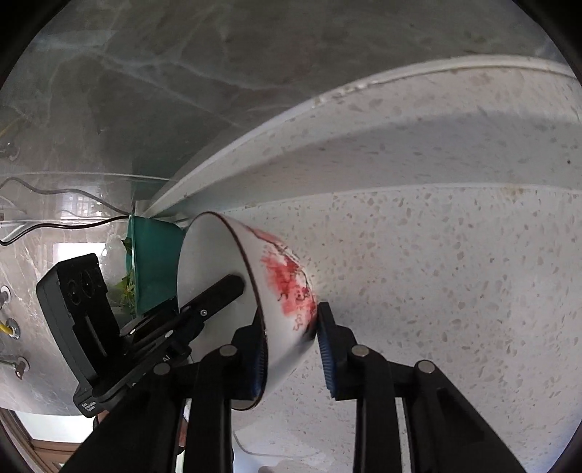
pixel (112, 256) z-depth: 44.7cm.
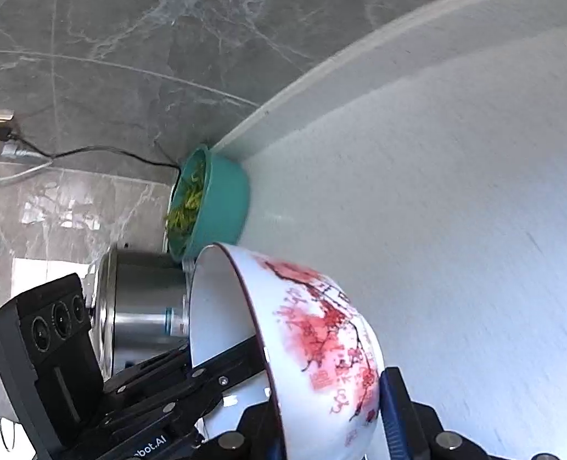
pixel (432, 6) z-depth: 22.9cm.
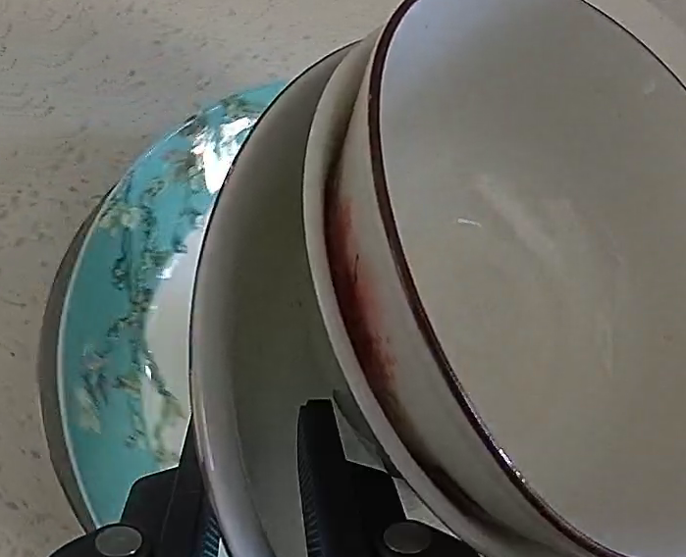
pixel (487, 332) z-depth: 14.4cm.
